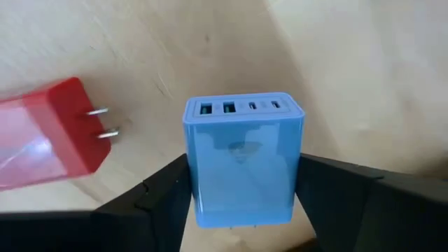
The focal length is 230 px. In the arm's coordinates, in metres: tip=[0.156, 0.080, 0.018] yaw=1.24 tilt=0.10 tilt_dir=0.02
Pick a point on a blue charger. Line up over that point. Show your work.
Blue charger: at (242, 160)
Going straight down, the gripper lands at: (245, 163)
Offset right in the picture: about -0.003 m
Offset up in the picture: about 0.012 m
Picture right, in the arm's axes = (cos(yaw), sin(yaw)) = (cos(1.24), sin(1.24)) = (0.325, 0.946)
Picture up, in the arm's axes = (-sin(yaw), cos(yaw)) = (-0.946, 0.325)
Move = offset right * picture right + offset up * picture up = -0.003 * (0.325, 0.946) + 0.012 * (-0.946, 0.325) = (-0.012, 0.001) m
Goal = tip + move = (0.156, 0.080) + (-0.012, 0.001) = (0.144, 0.081) m
Length of the move = sqrt((-0.012)^2 + 0.001^2) = 0.012 m
Already lined up (within 0.02 m)? 0.012 < 0.02, so yes
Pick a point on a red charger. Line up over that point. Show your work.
Red charger: at (45, 133)
Going straight down, the gripper lands at: (245, 163)
Offset right in the picture: about -0.088 m
Offset up in the picture: about 0.017 m
Picture right, in the arm's axes = (cos(yaw), sin(yaw)) = (cos(1.24), sin(1.24)) = (0.325, 0.946)
Picture up, in the arm's axes = (-sin(yaw), cos(yaw)) = (-0.946, 0.325)
Move = offset right * picture right + offset up * picture up = -0.088 * (0.325, 0.946) + 0.017 * (-0.946, 0.325) = (-0.045, -0.078) m
Goal = tip + move = (0.156, 0.080) + (-0.045, -0.078) = (0.111, 0.002) m
Length of the move = sqrt((-0.045)^2 + (-0.078)^2) = 0.090 m
Already lined up (within 0.02 m)? 0.090 >= 0.02, so no
